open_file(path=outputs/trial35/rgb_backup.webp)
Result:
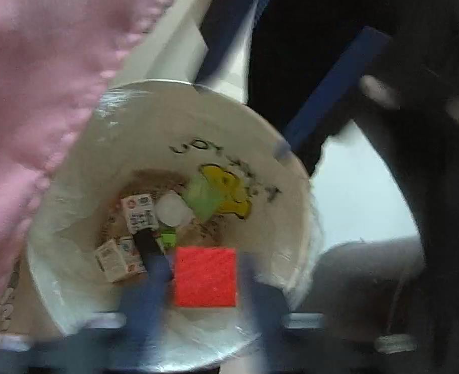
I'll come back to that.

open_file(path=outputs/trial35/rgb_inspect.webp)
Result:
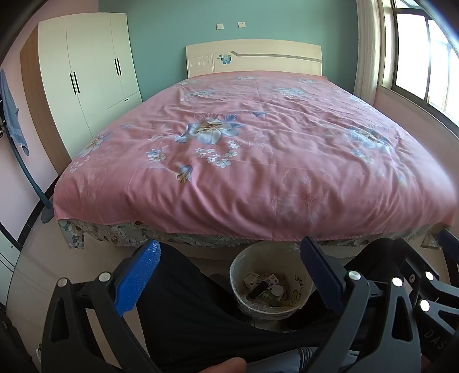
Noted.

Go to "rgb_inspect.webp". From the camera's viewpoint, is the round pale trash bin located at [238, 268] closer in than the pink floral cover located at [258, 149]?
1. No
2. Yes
1.
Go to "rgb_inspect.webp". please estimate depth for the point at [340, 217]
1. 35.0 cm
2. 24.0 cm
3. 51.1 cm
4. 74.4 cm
1.
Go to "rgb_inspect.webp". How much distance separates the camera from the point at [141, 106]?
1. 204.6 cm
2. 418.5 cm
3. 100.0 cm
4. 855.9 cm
3.
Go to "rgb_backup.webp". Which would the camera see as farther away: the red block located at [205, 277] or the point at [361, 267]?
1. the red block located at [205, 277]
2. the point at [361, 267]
2.
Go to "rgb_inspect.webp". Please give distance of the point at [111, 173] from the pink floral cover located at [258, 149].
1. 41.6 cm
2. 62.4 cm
1.
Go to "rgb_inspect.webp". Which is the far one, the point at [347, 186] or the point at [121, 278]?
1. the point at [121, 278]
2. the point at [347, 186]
2.
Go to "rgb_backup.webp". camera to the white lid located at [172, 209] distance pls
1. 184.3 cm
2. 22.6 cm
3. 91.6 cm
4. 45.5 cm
4.
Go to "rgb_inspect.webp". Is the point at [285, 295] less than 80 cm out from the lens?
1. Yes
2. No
1.
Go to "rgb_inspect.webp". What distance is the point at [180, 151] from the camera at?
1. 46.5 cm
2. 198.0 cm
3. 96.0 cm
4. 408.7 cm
1.
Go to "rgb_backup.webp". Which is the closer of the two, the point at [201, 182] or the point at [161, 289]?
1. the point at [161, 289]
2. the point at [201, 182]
1.
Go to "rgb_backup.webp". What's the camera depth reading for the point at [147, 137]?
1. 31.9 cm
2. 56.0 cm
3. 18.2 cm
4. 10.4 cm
1.
